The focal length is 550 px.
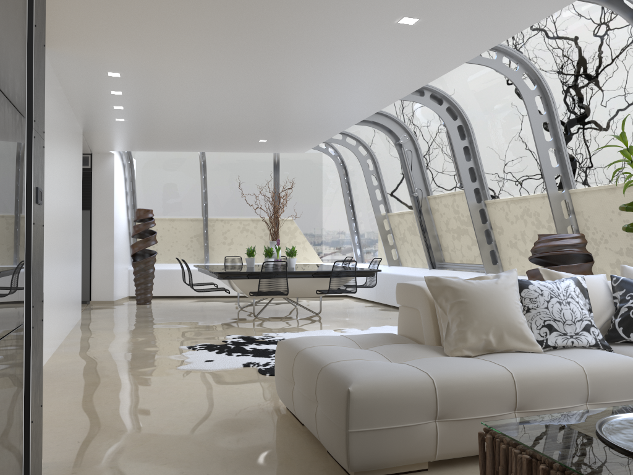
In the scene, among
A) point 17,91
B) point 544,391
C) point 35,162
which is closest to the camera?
point 17,91

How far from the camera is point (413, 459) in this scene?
2615 millimetres

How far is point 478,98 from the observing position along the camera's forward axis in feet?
22.9

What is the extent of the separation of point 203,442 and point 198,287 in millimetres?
8784

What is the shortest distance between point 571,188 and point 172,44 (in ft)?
14.6

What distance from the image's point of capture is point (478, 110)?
7149 millimetres

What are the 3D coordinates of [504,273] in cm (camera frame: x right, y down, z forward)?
(120, 23, 350)

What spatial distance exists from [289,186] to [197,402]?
8.35 m

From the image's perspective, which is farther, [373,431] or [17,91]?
[373,431]

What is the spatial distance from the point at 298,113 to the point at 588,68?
354cm

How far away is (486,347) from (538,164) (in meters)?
3.95

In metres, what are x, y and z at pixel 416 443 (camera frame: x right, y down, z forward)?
(0.48, 0.98, 2.60)

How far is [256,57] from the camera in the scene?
205 inches

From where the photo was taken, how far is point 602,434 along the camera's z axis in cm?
196

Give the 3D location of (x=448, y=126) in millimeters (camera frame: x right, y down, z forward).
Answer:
(1786, -1502, 7419)

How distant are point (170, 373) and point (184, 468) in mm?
2146

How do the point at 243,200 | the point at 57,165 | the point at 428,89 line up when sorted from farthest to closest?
the point at 243,200 > the point at 428,89 > the point at 57,165

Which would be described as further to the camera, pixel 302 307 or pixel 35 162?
pixel 302 307

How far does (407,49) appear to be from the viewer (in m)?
4.99

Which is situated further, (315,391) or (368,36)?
(368,36)

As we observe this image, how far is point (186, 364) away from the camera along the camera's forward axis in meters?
5.14

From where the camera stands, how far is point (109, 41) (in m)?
4.79

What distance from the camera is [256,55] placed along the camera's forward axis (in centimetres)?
517
